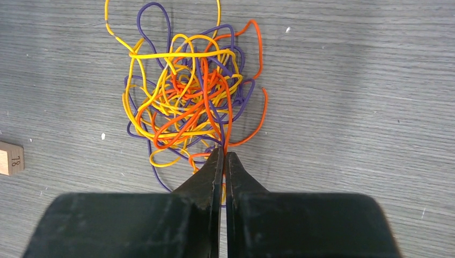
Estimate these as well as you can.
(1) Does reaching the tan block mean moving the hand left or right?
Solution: Aligning the TCP with the tan block requires a shift to the left.
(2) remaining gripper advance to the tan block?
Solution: The tan block lies ahead of the gripper tips, along the gripper axis, by 4 centimetres.
